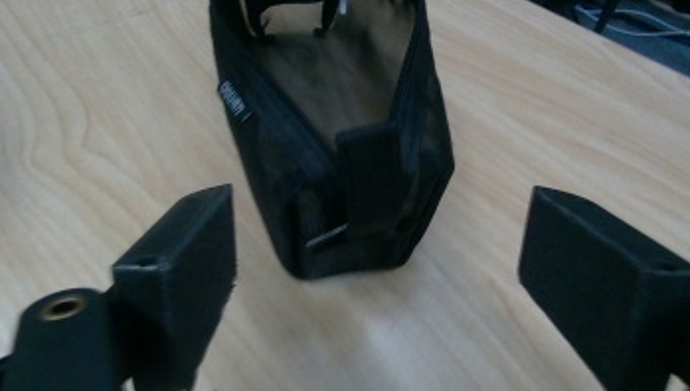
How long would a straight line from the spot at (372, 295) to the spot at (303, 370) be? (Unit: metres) approximately 0.042 m
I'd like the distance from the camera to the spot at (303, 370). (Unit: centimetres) approximately 16.2 cm
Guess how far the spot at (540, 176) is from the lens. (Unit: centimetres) approximately 23.8 cm
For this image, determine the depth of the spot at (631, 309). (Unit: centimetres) approximately 7.0 cm
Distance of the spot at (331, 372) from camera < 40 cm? yes
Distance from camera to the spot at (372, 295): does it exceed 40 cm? no
